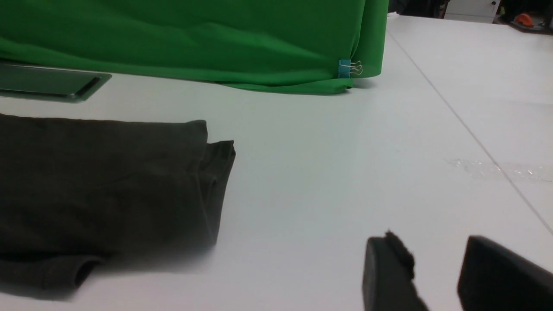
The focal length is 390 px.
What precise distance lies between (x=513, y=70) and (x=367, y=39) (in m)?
0.37

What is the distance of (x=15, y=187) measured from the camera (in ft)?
1.14

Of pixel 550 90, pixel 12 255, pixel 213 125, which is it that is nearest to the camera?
pixel 12 255

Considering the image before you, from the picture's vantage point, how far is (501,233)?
37.1 centimetres

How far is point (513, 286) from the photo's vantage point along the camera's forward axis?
0.10 meters

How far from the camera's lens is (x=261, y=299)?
0.28 metres

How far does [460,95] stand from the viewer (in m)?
0.63

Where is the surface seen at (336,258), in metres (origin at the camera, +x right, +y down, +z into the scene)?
(0.051, 0.081, 0.324)

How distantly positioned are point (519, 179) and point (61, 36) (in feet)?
2.04

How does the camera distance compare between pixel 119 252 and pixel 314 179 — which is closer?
pixel 119 252

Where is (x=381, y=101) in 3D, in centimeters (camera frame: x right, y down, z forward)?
(15.8, -8.8, 58.5)

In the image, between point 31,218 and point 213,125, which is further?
point 213,125

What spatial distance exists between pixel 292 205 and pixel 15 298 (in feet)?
0.75

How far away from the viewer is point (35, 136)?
415 mm

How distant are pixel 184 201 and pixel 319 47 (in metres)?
0.35

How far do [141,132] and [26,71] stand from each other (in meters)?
0.25

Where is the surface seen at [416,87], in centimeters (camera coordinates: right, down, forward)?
(23.1, -12.1, 64.1)

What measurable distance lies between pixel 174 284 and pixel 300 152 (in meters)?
0.22

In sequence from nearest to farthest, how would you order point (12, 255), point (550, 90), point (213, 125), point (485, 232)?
1. point (12, 255)
2. point (485, 232)
3. point (213, 125)
4. point (550, 90)

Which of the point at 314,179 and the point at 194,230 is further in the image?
the point at 314,179

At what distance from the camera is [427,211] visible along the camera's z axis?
38.7 centimetres

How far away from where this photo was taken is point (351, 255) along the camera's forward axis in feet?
1.08

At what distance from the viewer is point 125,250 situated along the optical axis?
0.974 ft
